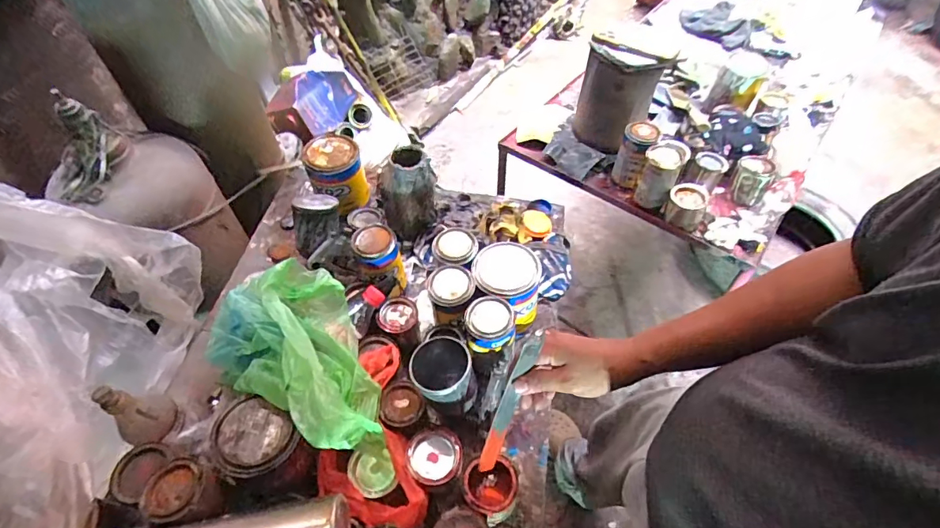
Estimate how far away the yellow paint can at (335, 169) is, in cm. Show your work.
Edge pixels: (322, 136), (352, 210)
Physical size ≈ 15.5 cm
Size in pixels = √((352 - 322)² + (210 - 136)²) = 80 px
Focal length ≈ 470 px
Distance = focal length × physical size / size in pixels = 470 × 15.5 / 80 = 91.1 cm
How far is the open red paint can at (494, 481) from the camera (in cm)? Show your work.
Edge pixels: (501, 454), (501, 511)
Physical size ≈ 7.5 cm
Size in pixels = 511 - 454 = 57 px
Distance = focal length × physical size / size in pixels = 470 × 7.5 / 57 = 61.8 cm
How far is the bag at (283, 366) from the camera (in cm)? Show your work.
Edge pixels: (320, 268), (320, 449)
Physical size ≈ 23.5 cm
Size in pixels = 449 - 268 = 181 px
Distance = focal length × physical size / size in pixels = 470 × 23.5 / 181 = 61.0 cm
